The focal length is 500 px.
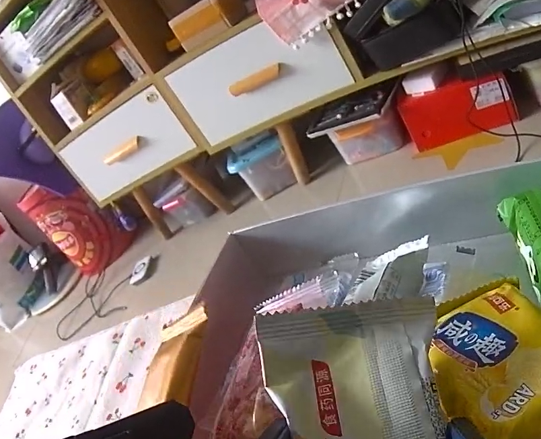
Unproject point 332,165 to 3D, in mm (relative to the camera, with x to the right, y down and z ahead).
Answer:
(143, -130, 1180)

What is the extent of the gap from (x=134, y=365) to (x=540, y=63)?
899mm

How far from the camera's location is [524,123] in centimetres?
90.5

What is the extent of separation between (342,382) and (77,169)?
126.6cm

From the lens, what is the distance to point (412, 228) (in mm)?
281

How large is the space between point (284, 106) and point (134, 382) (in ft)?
2.59

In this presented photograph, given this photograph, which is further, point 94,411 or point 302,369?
point 94,411

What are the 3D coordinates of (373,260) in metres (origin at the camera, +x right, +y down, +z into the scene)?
(0.061, 0.024, 0.294)

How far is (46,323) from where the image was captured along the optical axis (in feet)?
5.08

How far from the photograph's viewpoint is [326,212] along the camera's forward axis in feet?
0.97

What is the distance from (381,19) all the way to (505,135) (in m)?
0.33

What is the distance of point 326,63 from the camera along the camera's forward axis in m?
0.96

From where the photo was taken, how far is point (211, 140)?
1.14 meters

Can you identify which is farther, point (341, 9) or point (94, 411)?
point (341, 9)

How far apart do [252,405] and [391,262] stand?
0.11 metres

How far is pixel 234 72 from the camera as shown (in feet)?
3.33

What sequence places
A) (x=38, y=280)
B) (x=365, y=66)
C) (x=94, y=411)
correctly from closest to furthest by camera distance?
(x=94, y=411), (x=365, y=66), (x=38, y=280)

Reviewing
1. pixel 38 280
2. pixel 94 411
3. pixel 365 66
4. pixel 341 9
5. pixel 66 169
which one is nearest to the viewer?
pixel 94 411

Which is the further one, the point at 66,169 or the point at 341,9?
the point at 66,169

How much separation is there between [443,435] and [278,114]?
0.98 meters

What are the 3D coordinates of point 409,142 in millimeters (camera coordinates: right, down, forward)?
(300, -177, 1078)

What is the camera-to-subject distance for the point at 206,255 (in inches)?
47.44

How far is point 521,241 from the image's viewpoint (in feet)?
0.69
